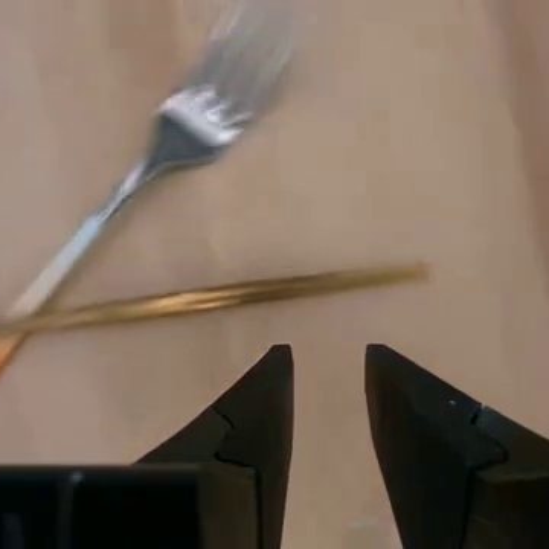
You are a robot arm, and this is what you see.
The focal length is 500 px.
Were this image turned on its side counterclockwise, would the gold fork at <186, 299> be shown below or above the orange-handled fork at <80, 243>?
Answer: above
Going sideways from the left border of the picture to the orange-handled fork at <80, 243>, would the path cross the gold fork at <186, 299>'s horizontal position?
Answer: no
